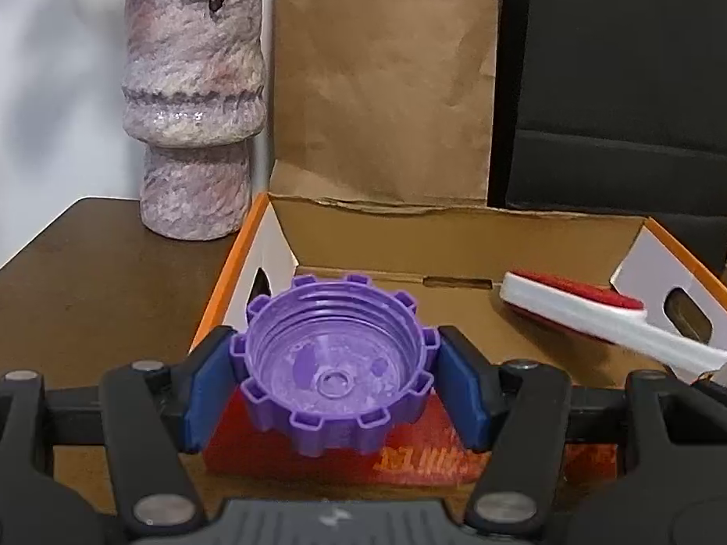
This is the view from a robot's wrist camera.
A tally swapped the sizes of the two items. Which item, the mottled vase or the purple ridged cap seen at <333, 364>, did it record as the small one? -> The mottled vase.
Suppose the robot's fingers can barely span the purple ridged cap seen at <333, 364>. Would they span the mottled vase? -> No.
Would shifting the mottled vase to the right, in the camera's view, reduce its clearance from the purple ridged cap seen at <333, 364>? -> Yes.
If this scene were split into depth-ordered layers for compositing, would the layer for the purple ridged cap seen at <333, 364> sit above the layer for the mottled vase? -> Yes.
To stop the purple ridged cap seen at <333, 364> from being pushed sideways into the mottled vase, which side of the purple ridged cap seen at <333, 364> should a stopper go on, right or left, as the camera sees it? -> Left.
